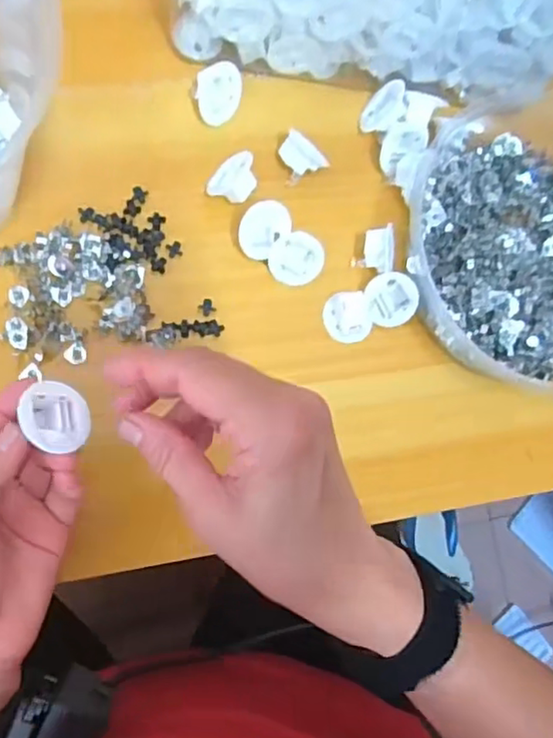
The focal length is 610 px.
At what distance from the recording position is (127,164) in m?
0.41

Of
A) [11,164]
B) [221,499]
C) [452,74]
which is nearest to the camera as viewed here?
[221,499]

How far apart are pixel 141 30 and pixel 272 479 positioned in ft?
1.11

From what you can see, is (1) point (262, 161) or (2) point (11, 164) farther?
(1) point (262, 161)

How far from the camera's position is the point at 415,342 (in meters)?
0.43

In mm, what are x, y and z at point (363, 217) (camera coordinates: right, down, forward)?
(52, -92, 454)

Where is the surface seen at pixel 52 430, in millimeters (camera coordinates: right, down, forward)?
(-100, 28, 261)

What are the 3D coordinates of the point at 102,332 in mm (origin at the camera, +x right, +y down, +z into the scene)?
(-106, -19, 370)

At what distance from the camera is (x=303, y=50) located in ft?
1.45

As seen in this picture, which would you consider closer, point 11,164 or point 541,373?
point 11,164

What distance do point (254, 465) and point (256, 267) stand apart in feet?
0.69

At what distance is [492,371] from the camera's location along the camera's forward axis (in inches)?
16.54

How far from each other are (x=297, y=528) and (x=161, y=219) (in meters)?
0.24

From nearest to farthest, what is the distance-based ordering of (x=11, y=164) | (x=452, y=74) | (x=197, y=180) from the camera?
(x=11, y=164)
(x=197, y=180)
(x=452, y=74)

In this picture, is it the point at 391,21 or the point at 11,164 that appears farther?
the point at 391,21

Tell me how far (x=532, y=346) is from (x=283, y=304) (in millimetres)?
160

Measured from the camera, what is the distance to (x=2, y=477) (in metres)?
0.25

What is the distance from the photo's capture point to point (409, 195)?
0.45 meters

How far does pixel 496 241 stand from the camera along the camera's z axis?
0.46 meters

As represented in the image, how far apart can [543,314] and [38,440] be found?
329mm

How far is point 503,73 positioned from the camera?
1.546 ft

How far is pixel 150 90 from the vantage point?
431mm

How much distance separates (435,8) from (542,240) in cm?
16.1
